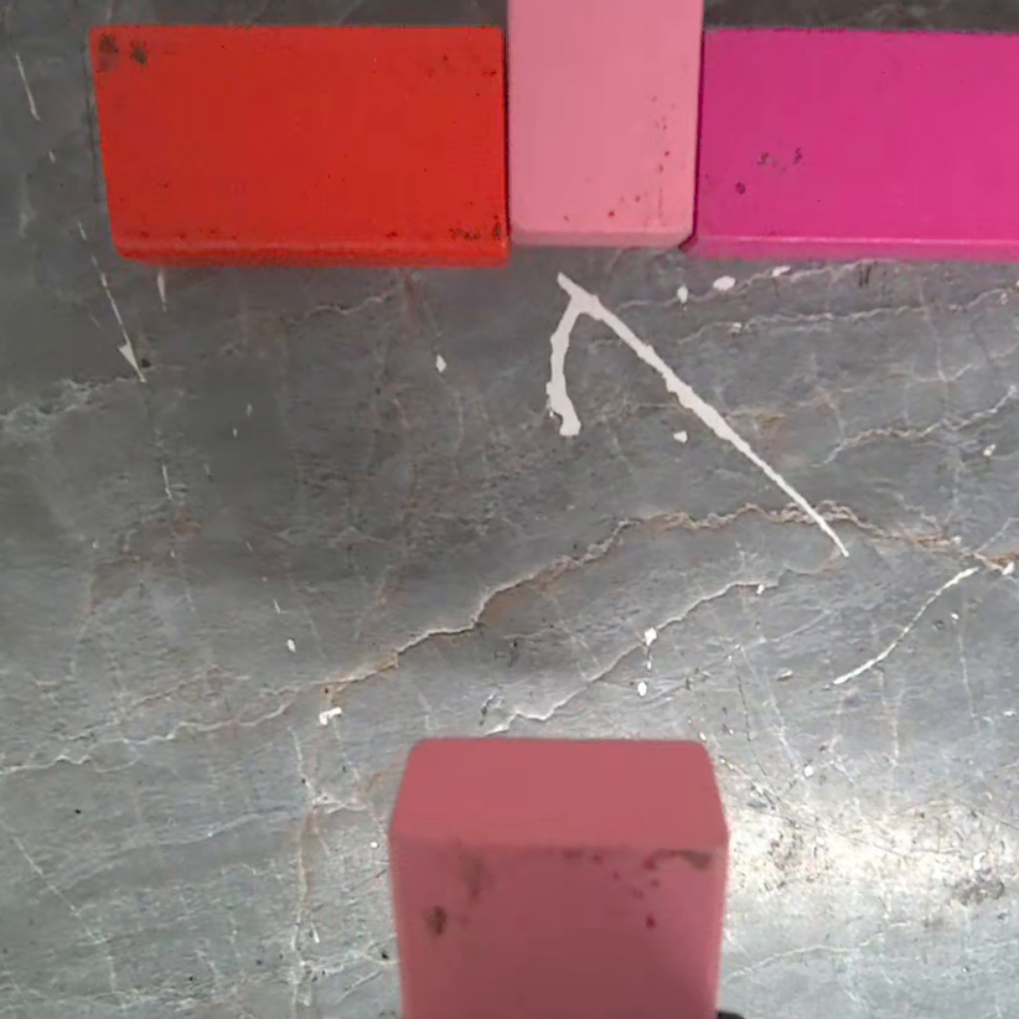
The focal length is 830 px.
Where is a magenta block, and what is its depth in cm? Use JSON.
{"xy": [895, 145], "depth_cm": 12.6}
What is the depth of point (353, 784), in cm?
16.1
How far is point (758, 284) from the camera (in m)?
0.143
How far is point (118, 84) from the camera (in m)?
0.121
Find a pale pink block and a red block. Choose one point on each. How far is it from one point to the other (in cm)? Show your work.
Pale pink block: at (605, 89), depth ≈ 12.4 cm
Red block: at (303, 139), depth ≈ 12.4 cm
Gap in the image plane ≈ 4.6 cm
Depth gap = 12.4 − 12.4 = 0.0 cm
Straight-line distance = √(gap in the image plane² + depth gap²) = √(4.6² + 0.0²) = 4.6 cm
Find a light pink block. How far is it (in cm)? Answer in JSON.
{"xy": [555, 911], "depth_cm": 6.8}
